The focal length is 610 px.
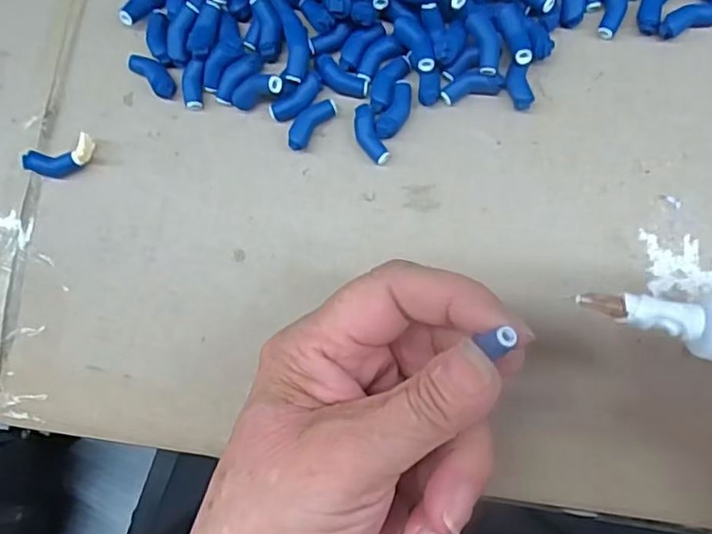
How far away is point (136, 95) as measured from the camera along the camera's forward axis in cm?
26.5

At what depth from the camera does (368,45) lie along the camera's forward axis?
0.808 feet

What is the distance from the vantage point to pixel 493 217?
23.3 cm

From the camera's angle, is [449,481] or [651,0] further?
[651,0]

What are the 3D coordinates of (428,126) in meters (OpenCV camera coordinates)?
(0.030, -0.057, 0.245)

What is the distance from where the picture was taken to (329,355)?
18.6cm

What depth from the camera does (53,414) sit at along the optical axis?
0.258 metres

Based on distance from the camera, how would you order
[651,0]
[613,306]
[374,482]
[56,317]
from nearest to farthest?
[613,306], [374,482], [651,0], [56,317]

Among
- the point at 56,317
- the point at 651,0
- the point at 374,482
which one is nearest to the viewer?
the point at 374,482

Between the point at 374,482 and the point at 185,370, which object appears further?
the point at 185,370

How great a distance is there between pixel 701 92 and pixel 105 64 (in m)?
0.244

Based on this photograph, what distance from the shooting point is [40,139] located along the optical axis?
0.268m

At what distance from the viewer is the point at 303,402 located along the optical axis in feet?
0.595

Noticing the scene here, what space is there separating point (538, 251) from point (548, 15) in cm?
9.3

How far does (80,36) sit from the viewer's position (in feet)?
0.904

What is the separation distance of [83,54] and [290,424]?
0.639 ft

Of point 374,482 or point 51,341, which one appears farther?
point 51,341

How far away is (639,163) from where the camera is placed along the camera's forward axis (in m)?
0.227

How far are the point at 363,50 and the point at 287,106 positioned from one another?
0.125 ft

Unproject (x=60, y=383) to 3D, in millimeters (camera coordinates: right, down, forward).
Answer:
(-120, 48, 258)

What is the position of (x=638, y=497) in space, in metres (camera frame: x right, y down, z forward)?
(0.100, 0.082, 0.211)

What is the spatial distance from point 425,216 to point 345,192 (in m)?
0.033

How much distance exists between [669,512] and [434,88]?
179 millimetres
